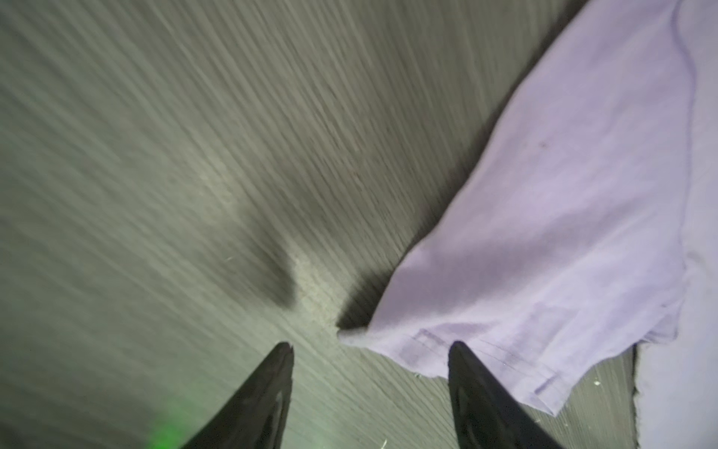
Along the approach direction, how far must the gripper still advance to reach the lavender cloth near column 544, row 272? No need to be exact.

Around 0.04m.

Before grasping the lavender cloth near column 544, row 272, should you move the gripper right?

Yes.

